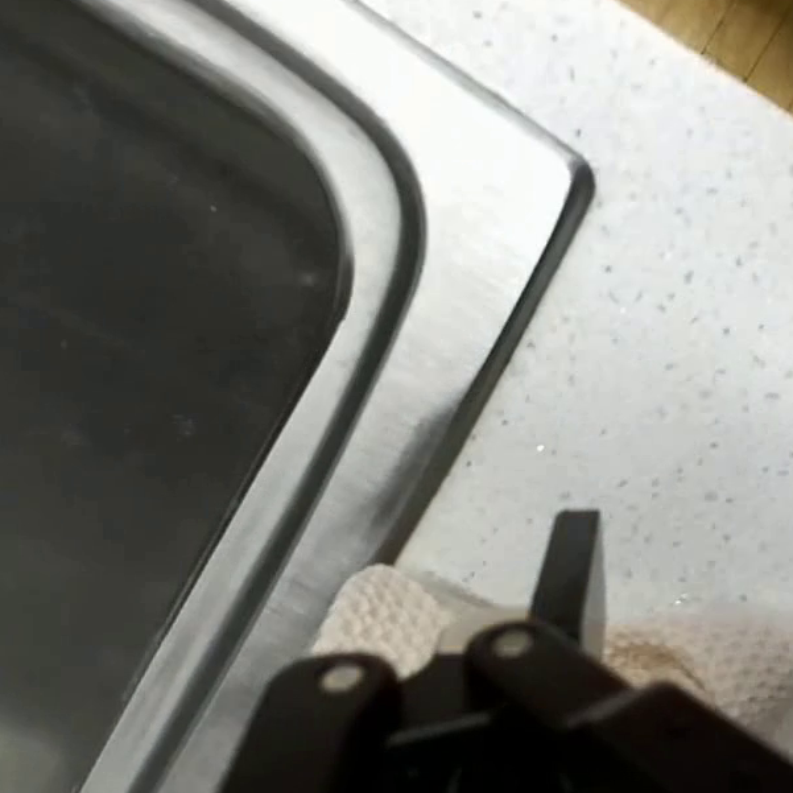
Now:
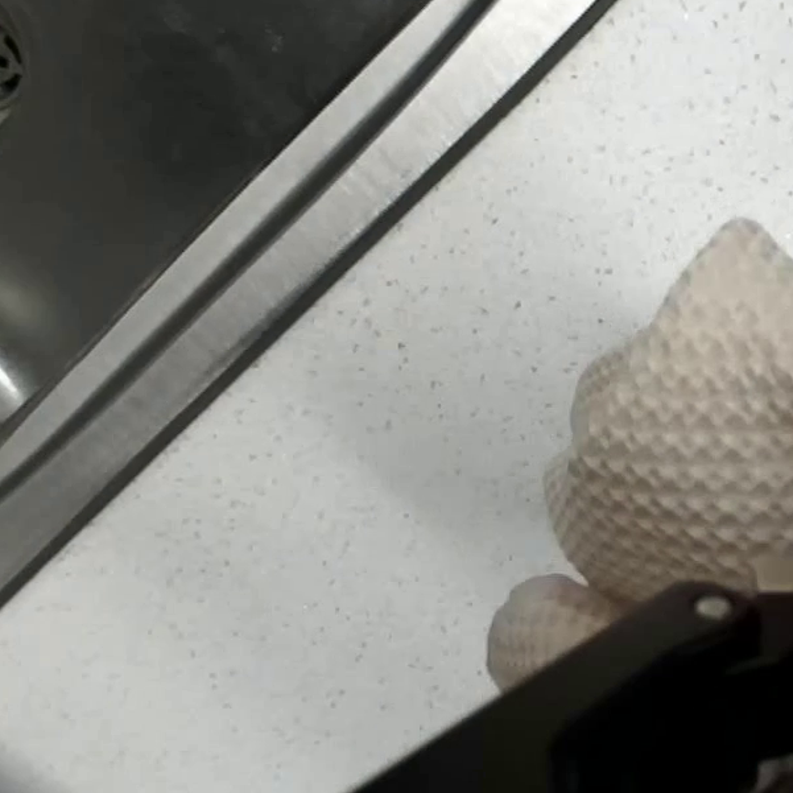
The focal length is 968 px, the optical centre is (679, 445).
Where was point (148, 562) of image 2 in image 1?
out of view
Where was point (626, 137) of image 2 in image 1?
[588, 466]
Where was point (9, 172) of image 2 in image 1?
out of view
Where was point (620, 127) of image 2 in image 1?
[578, 456]
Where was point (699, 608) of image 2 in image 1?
on the gripper
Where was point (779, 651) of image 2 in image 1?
on the gripper
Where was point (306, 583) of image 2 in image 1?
out of view
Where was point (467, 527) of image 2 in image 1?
out of view
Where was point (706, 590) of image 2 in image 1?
on the gripper
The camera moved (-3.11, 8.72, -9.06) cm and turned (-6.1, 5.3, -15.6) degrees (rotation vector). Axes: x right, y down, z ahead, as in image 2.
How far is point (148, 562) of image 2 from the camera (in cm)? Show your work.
In image 1: out of view, so can't triangulate
Depth by eye ≈ 43.7 cm
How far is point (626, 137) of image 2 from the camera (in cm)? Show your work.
In image 1: (588, 466)
Lens distortion: small
Corrected for the turn = (588, 466) rotated by (6.1, -5.3, 15.6) degrees = (509, 325)
Shift in y = 325 − 137 = 188 px
Pixels from centre = 325 − 445 = -120 px
Depth = (focal length × move down − pixels from centre × move ahead) / shift = (968 × 8.72 − (-120) × (-9.06)) / 188 = (8440.96 − 1087.2) / 188 = 7353.76 / 188 = 39.1 cm
